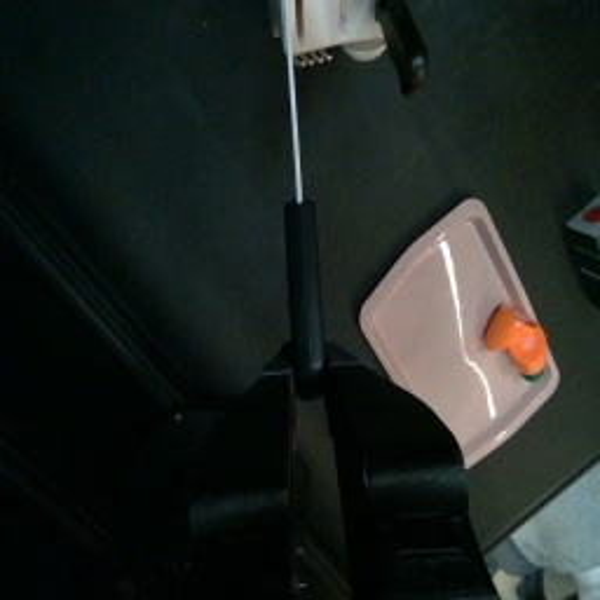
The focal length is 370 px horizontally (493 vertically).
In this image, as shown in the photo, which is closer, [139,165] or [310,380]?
[310,380]

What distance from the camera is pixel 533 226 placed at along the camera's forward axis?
1.157ft

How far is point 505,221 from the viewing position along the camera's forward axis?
0.35 meters

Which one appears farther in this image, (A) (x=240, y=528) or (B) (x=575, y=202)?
(B) (x=575, y=202)

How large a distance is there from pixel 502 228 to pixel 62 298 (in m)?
0.42

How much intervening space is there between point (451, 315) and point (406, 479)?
0.32 metres

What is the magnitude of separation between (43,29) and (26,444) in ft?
0.98

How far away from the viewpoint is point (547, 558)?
79.0 cm

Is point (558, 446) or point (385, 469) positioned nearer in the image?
point (385, 469)

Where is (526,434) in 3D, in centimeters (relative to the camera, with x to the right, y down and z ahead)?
(26.3, 11.6, 42.6)

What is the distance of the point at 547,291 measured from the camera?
0.37m

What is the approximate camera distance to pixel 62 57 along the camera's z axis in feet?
0.94

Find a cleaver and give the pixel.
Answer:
[303,273]

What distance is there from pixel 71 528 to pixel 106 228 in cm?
27.3

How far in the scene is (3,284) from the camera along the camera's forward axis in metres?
0.33

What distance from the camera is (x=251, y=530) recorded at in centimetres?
7.1

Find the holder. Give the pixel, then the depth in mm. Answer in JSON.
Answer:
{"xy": [341, 24], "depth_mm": 219}

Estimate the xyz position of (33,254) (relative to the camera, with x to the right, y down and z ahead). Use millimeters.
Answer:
(-236, -32, 322)

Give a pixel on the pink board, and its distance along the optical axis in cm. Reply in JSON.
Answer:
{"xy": [460, 329], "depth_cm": 37.3}

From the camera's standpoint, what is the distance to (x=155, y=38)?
28.7 centimetres
